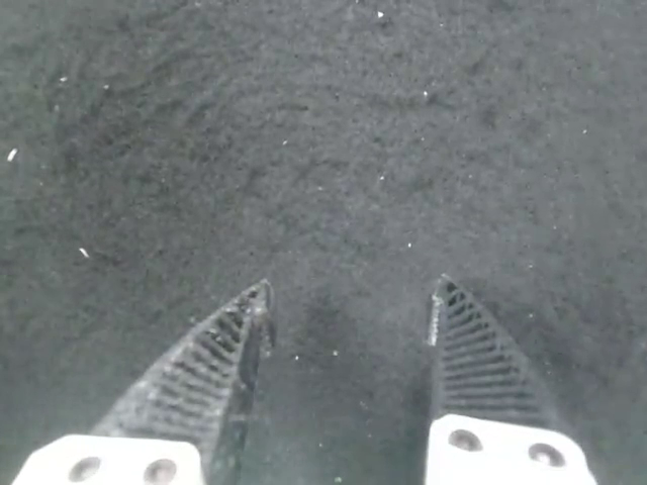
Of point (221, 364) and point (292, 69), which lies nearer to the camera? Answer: point (221, 364)
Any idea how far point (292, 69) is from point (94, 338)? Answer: about 10.6 centimeters
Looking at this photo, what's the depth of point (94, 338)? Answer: about 13.8 centimeters
